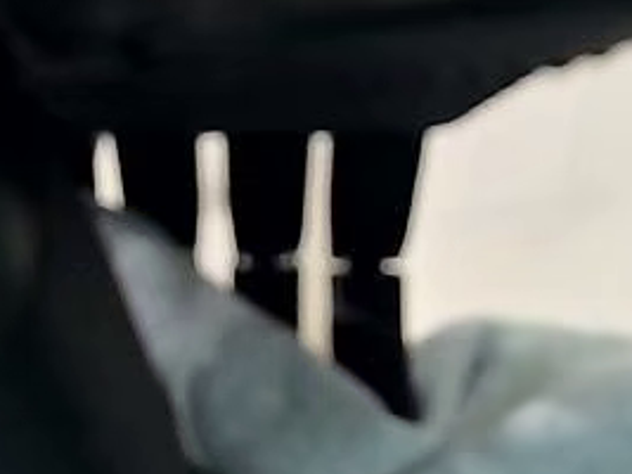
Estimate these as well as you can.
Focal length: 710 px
Query: Give me the range from the camera to the surface at <207, 174>. Give it in centimeters.
Result: 11.9 centimeters.
Query: Please estimate how far the surface at <271, 456> lies from the surface at <458, 60>. Give it in centimeters.
Result: 5.7 centimeters.
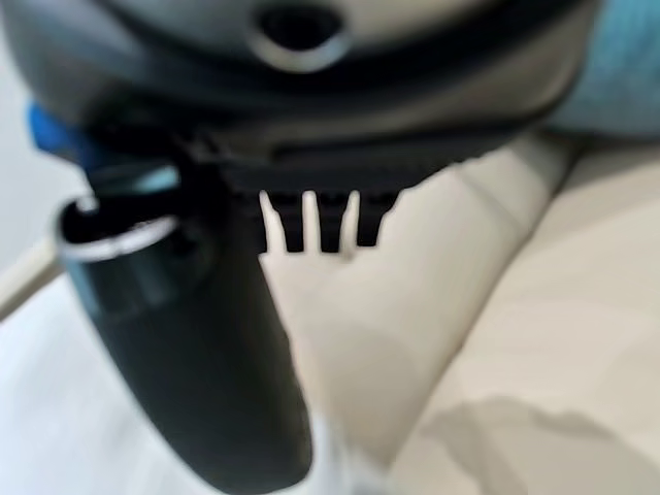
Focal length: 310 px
Query: Give me the range from the camera to the surface at <585, 105>. Give it in centimeters.
Result: 31.8 centimeters.
Query: Please estimate how far the surface at <585, 105> lies from the surface at <261, 195>. Give it in centimeters.
Result: 39.2 centimeters.
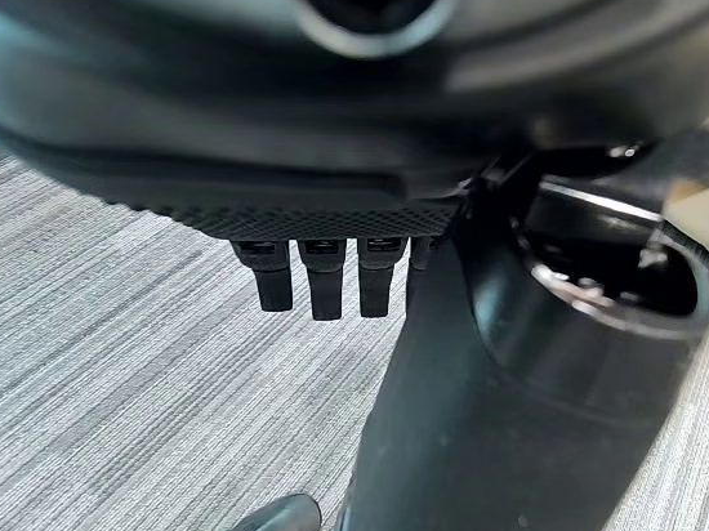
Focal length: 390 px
Query: Give me the range from the camera to the surface at <94, 453>. Give it in centimeters.
Result: 46.5 centimeters.
Query: Please estimate how far the surface at <107, 302> lies from the surface at <208, 379>. Give it in centimeters.
Result: 17.4 centimeters.
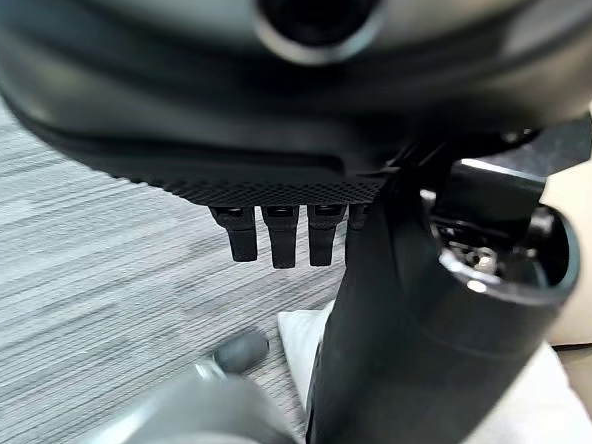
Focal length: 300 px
Query: Give me the range from the camera to the surface at <39, 155>. Give it in centimeters.
Result: 59.1 centimeters.
Query: Please estimate how far the surface at <38, 86> lies from the surface at <224, 194>. Give it in centimeters.
Result: 4.2 centimeters.
